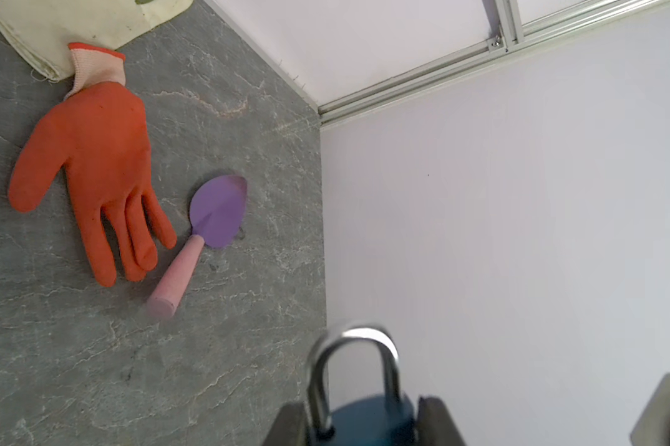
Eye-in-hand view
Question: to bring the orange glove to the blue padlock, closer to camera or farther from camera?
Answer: closer

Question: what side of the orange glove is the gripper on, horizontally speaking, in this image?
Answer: right

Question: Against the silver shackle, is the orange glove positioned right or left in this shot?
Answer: left

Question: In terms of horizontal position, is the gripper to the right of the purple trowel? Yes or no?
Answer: yes

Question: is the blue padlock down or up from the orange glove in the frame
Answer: down

